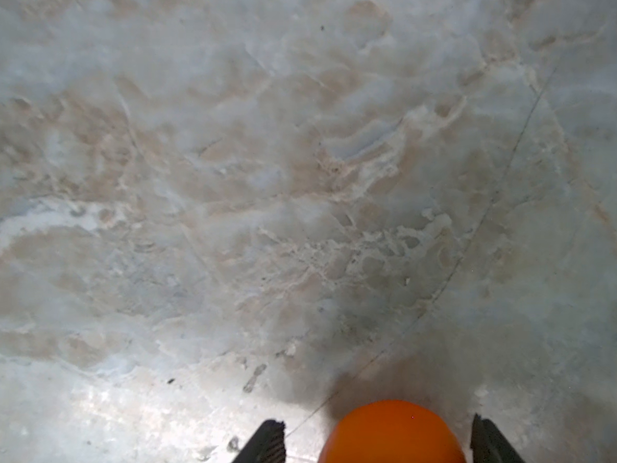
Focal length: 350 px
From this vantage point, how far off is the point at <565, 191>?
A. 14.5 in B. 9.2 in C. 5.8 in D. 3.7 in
D. 3.7 in
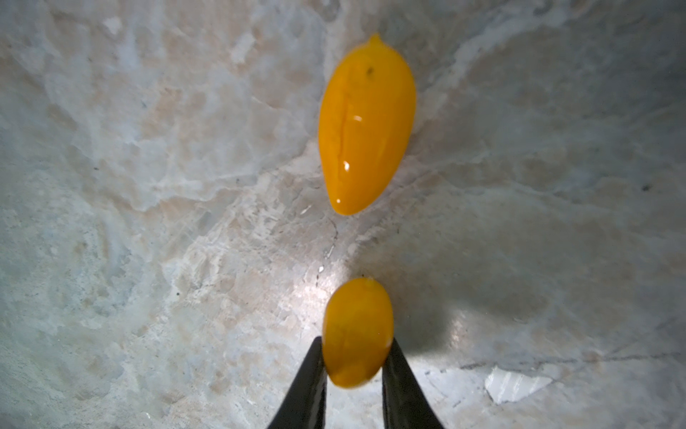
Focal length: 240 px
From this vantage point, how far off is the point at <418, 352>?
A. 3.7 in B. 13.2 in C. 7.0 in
A. 3.7 in
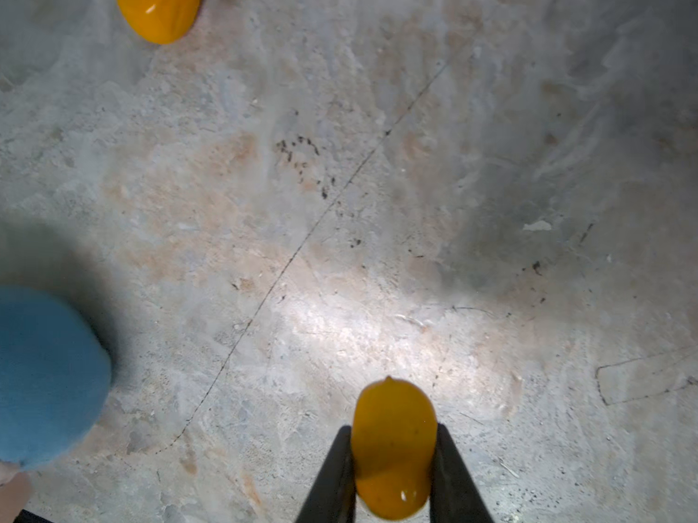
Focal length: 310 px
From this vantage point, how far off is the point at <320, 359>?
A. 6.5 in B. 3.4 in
A. 6.5 in
